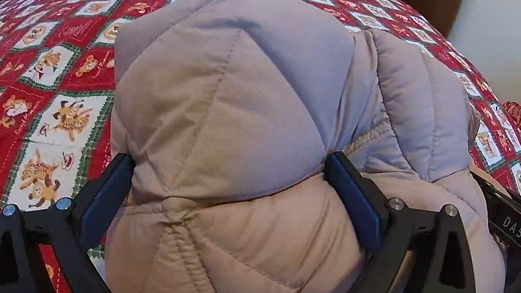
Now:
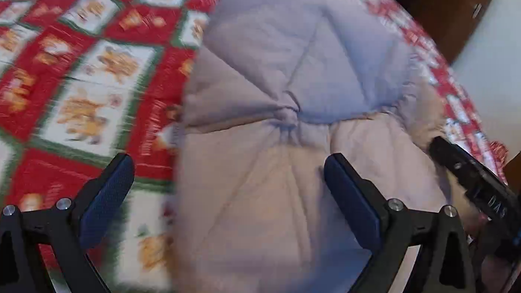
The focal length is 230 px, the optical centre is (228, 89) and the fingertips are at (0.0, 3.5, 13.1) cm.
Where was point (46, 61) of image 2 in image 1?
[7, 124]
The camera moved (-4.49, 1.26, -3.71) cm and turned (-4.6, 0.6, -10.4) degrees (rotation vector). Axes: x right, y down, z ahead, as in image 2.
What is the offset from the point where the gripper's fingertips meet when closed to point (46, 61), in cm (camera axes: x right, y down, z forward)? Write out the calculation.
Match in image 1: (7, 124)
Lens distortion: too large to triangulate
Estimated depth ≈ 20.2 cm
Right of the camera ≈ -20.9 cm
Down from the camera ≈ -3.2 cm
Offset = (right, down, depth) − fingertips = (-20.9, -3.2, 20.2) − (0.0, 3.5, 13.1) = (-20.9, -6.7, 7.1) cm
Would the fingertips close on that exact spot? no
